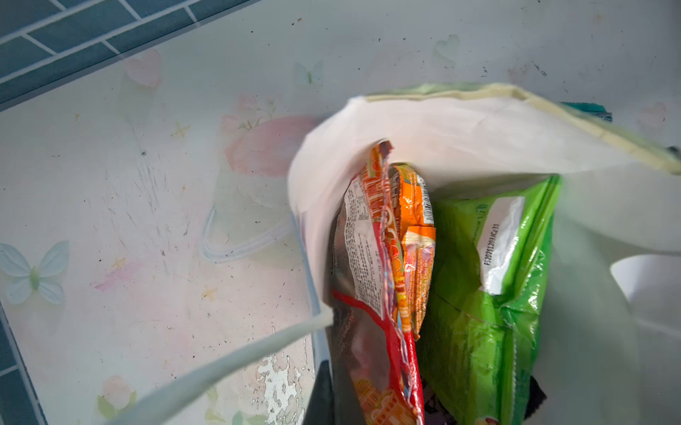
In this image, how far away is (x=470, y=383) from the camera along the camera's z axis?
157 millimetres

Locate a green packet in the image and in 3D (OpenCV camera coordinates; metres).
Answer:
(497,312), at (0.104, 0.050, 0.150)

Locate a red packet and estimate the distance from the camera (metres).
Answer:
(368, 258), 0.144 metres

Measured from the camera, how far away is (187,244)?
338 mm

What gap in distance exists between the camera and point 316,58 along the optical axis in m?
0.332

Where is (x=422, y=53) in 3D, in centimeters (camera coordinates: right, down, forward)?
(12.4, -22.5, 32.9)

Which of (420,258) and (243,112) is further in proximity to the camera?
(243,112)

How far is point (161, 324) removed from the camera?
0.340m

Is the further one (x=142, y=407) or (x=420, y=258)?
(x=142, y=407)

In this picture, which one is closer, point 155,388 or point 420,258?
point 420,258

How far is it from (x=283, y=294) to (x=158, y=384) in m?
0.219

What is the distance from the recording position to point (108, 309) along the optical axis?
341 mm

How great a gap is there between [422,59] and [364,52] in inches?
3.19

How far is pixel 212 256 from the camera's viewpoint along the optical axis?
0.337 m

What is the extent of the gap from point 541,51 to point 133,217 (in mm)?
607

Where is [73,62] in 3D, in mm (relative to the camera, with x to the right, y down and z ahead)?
(-369, -222, 341)

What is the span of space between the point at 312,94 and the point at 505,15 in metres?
0.282

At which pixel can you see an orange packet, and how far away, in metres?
(416, 236), 0.148 metres

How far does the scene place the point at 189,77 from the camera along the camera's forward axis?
0.331m

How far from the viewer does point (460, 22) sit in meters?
0.328
